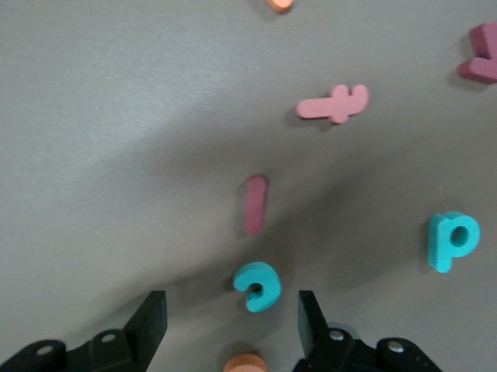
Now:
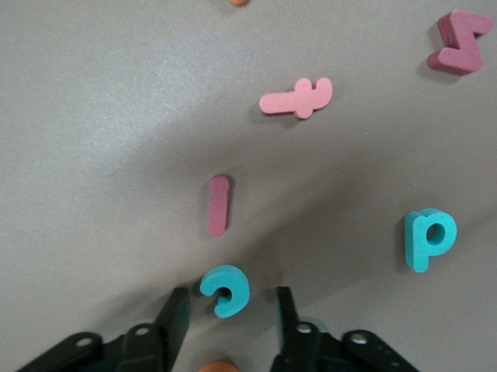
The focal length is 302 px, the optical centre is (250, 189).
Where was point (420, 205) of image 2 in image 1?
[444, 208]
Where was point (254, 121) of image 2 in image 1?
[290, 124]
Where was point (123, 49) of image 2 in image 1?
[168, 52]
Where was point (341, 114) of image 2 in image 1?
[373, 119]
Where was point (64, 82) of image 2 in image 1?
[110, 83]
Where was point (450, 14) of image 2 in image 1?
[482, 25]
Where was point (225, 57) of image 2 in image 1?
[265, 63]
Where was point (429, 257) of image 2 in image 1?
[452, 258]
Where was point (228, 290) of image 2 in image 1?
[260, 286]
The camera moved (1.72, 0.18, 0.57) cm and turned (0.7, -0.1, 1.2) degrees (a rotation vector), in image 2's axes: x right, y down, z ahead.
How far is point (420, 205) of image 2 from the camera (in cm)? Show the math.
Match in image 1: (444, 208)
Lens distortion: small
Without the rotation = (444, 208) rotated by (-0.7, 0.1, -1.2) degrees = (445, 208)
Shift in x = 445 - 420 = 25 px
Pixels from centre = 445 - 250 = 195 px
Depth = (focal length · move right - pixels from centre · move ahead) / shift = (302 · 1.72 - 195 · 0.57) / 25 = (519.44 - 111.15) / 25 = 408.29 / 25 = 16.3 cm
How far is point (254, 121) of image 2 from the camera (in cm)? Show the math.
Match in image 1: (290, 124)
Lens distortion: small
Without the rotation = (290, 124) rotated by (-0.7, 0.1, -1.2) degrees = (289, 127)
Shift in x = 289 - 254 = 35 px
Pixels from centre = 289 - 250 = 39 px
Depth = (focal length · move right - pixels from centre · move ahead) / shift = (302 · 1.72 - 39 · 0.57) / 35 = (519.44 - 22.23) / 35 = 497.21 / 35 = 14.2 cm
